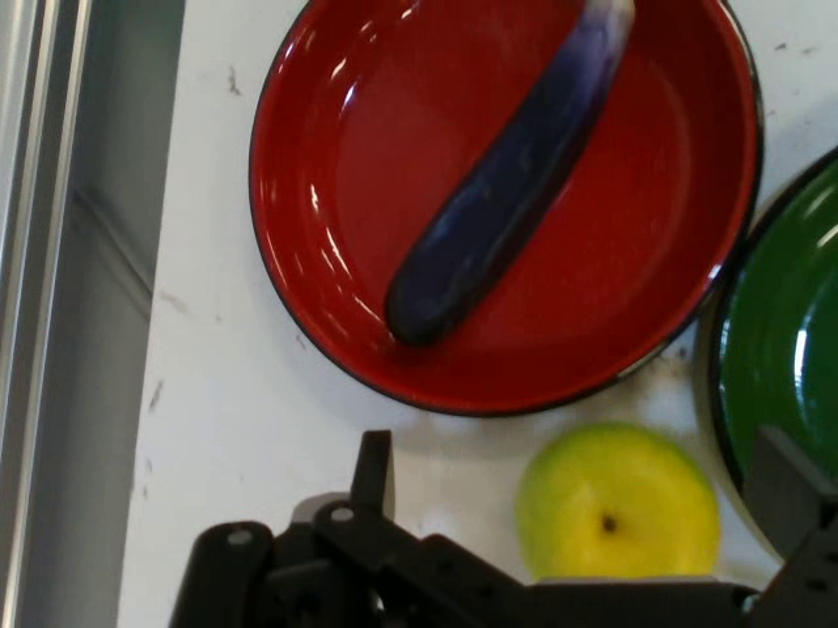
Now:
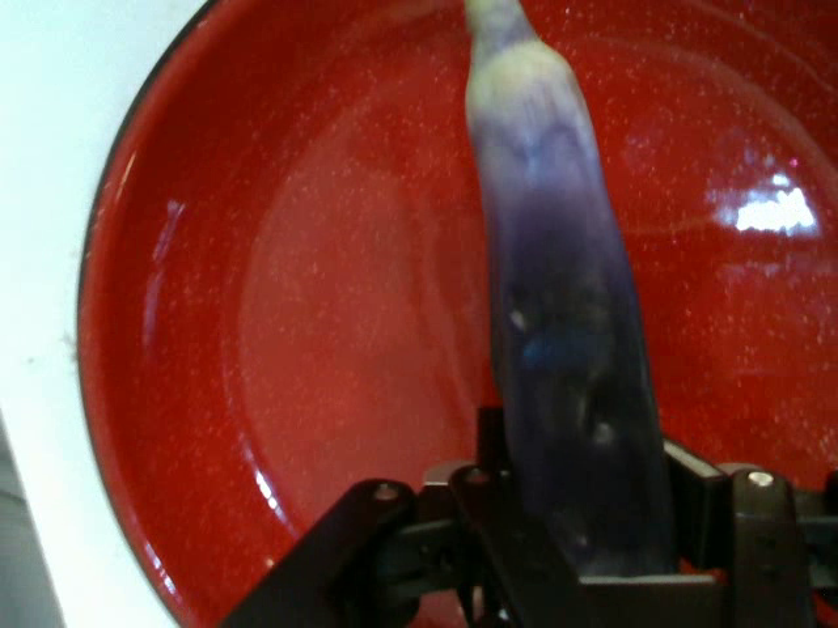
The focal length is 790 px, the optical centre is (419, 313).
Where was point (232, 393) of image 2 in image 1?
[307, 120]
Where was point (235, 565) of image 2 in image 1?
[275, 204]
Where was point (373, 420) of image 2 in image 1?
[377, 158]
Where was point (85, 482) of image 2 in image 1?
[206, 153]
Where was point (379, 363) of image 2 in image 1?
[391, 127]
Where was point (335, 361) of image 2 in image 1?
[368, 120]
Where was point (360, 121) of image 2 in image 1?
out of view
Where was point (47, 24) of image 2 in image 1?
out of view
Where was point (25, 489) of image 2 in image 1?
[170, 149]
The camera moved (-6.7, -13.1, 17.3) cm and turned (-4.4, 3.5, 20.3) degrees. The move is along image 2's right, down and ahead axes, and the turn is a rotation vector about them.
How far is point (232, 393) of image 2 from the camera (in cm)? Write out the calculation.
In image 1: (307, 120)
Lens distortion: small
Corrected for the turn = (307, 120) rotated by (4.4, -3.5, -20.3) degrees = (182, 114)
Shift in y = 114 − 393 = -279 px
Pixels from centre = 114 − 313 = -199 px
Depth = (focal length × move down − pixels from centre × move ahead) / shift = (790 × (-13.1) − (-199) × 17.3) / (-279) = (-10349 − (-3442.7)) / (-279) = -6906.3 / (-279) = 24.8 cm
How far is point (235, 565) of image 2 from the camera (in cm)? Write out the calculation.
In image 1: (275, 204)
Lens distortion: small
Corrected for the turn = (275, 204) rotated by (4.4, -3.5, -20.3) degrees = (183, 208)
Shift in y = 208 − 565 = -357 px
Pixels from centre = 208 − 313 = -105 px
Depth = (focal length × move down − pixels from centre × move ahead) / shift = (790 × (-13.1) − (-105) × 17.3) / (-357) = (-10349 − (-1816.5)) / (-357) = -8532.5 / (-357) = 23.9 cm
